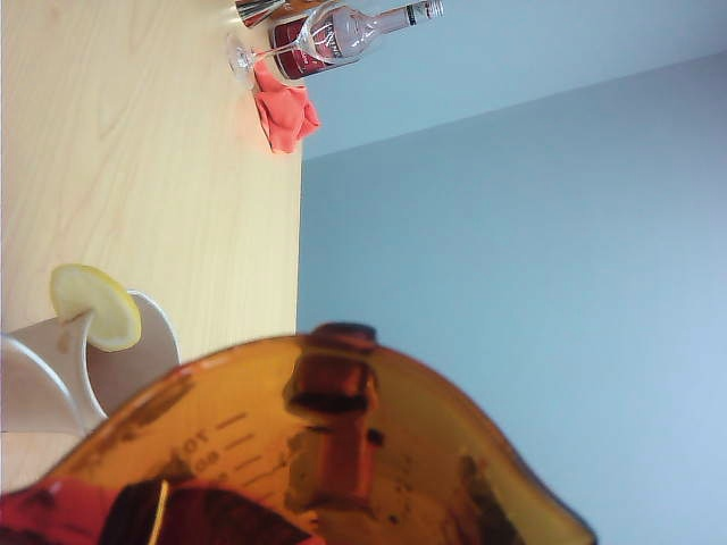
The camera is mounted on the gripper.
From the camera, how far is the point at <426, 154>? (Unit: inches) 94.7 inches
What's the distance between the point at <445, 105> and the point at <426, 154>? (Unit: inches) 9.3 inches
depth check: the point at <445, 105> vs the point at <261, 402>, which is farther The point at <445, 105>
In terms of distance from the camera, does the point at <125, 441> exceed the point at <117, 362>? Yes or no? No
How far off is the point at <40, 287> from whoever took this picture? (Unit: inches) 13.3 inches
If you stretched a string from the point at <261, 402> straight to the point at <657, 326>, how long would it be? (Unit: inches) 74.0 inches
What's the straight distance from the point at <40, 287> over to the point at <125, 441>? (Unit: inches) 12.5 inches
